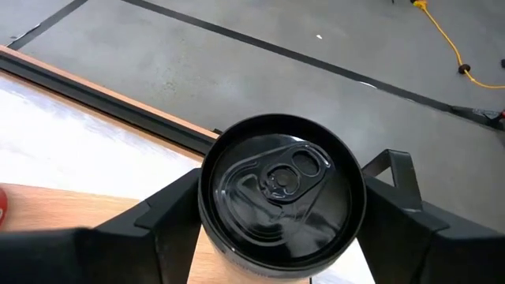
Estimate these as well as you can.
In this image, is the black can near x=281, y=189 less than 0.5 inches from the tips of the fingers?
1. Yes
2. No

2. No

